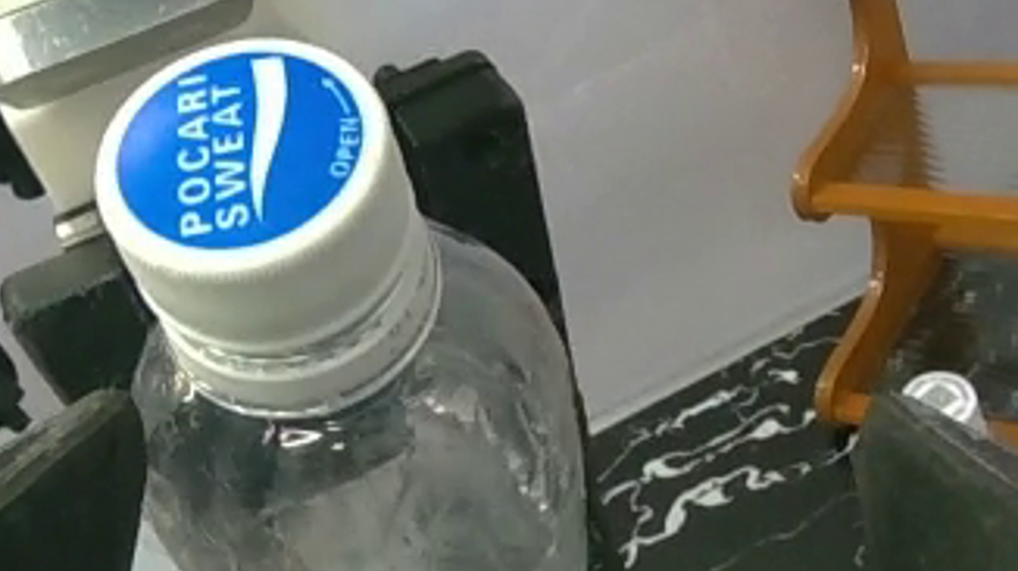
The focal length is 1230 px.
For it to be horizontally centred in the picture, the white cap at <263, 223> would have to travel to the right.
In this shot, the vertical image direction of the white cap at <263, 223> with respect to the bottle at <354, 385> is up.
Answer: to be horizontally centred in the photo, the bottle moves right.
